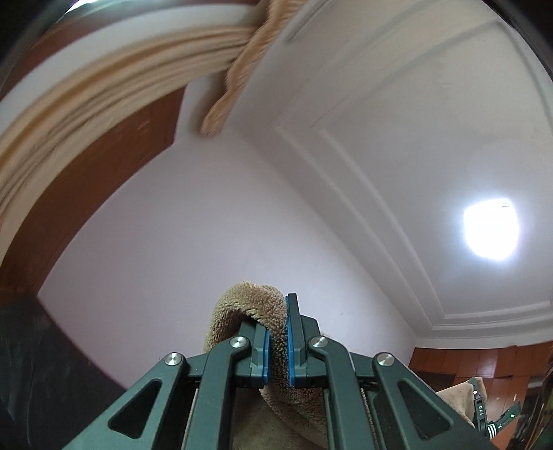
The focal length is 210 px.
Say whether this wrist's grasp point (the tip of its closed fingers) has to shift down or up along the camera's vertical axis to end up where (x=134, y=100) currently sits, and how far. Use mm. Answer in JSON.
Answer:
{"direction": "up", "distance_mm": 943}

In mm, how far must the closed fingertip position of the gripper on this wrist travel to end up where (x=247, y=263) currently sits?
1933

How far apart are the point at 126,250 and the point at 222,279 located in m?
0.94

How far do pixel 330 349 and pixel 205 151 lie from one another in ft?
8.02

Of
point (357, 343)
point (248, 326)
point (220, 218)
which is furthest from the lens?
point (357, 343)

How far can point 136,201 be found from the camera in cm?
163.3

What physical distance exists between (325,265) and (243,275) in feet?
3.35

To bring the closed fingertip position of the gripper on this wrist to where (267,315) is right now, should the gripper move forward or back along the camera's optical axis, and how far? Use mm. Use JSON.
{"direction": "back", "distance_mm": 35}

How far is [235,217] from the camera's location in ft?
6.86

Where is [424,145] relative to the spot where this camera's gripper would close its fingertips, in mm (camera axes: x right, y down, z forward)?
(1115, -782, 1117)

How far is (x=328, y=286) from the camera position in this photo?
2.44 m

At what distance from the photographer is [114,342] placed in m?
1.21

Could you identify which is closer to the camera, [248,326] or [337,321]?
[248,326]

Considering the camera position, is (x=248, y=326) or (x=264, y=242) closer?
(x=248, y=326)

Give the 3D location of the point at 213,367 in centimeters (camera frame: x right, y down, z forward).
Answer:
(-2.4, 4.4, 6.3)

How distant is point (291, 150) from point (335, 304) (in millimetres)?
1814

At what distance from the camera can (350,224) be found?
237.3 cm

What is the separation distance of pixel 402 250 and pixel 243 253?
176.6 centimetres

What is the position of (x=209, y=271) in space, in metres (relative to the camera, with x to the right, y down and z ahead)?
(-0.639, 0.261, 1.831)

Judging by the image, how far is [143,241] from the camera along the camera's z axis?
62.77 inches

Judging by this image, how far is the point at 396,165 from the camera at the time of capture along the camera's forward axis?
1538 millimetres

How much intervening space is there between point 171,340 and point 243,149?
2.16 m

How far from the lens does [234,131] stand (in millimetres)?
2277

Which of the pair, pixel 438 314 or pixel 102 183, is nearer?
pixel 102 183

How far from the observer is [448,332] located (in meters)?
2.56

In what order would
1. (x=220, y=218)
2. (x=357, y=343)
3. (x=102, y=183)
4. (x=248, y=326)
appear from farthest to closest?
(x=357, y=343), (x=220, y=218), (x=102, y=183), (x=248, y=326)

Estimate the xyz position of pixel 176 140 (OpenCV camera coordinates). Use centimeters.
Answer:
(-114.3, -111.8, 194.0)
